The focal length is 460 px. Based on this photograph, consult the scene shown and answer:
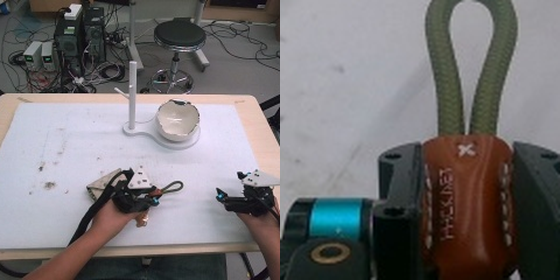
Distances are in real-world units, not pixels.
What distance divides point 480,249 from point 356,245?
28 mm

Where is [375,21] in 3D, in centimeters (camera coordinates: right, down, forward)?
(-1.9, -5.1, 20.6)

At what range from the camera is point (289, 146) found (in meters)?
0.164

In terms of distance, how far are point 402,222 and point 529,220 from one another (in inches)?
1.09

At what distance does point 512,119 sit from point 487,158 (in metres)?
0.070

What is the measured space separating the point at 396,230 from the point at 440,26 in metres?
0.079

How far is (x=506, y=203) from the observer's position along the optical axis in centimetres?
10.1

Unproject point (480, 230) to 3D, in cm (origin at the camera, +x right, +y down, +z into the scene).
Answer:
(1.3, 1.9, 9.4)

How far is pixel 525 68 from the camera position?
187mm

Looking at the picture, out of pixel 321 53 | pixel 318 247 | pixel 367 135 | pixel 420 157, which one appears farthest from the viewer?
pixel 321 53

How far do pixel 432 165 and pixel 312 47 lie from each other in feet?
0.364

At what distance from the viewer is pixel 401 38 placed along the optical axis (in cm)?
19.8

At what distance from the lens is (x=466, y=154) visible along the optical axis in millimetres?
105

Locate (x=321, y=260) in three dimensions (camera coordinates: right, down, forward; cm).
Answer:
(-1.6, 1.9, 7.1)

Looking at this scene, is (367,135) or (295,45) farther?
(295,45)

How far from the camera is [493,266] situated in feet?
0.299

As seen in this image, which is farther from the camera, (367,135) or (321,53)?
(321,53)

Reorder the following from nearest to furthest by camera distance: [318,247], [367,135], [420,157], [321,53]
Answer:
1. [318,247]
2. [420,157]
3. [367,135]
4. [321,53]

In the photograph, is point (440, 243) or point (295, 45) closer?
point (440, 243)

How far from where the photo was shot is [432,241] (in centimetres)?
9.5

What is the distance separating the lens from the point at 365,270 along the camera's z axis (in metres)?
0.069

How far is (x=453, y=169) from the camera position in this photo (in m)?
0.102

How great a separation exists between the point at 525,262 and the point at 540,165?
0.020 metres
